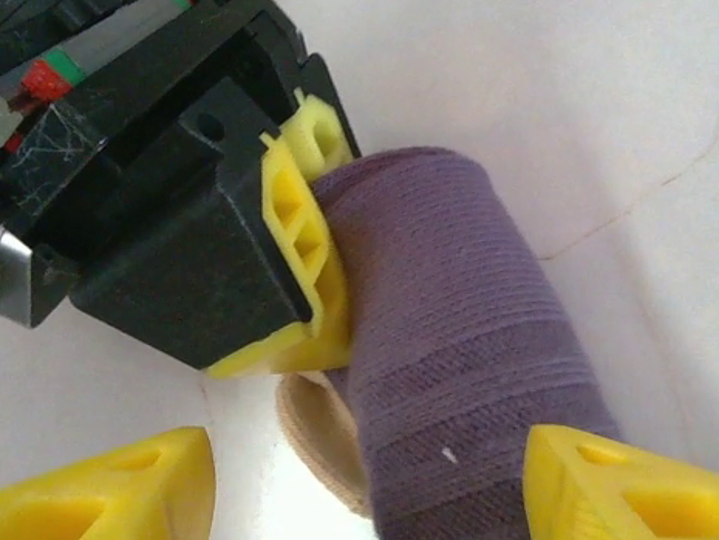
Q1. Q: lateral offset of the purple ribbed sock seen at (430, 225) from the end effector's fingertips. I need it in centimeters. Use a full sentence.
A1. The lateral offset of the purple ribbed sock seen at (430, 225) from the gripper fingertips is 1.4 cm right.

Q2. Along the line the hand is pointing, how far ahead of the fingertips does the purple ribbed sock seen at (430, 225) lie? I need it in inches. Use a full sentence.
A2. Only counting the approach direction, the purple ribbed sock seen at (430, 225) is forward of the fingertip plane by 2.0 in.

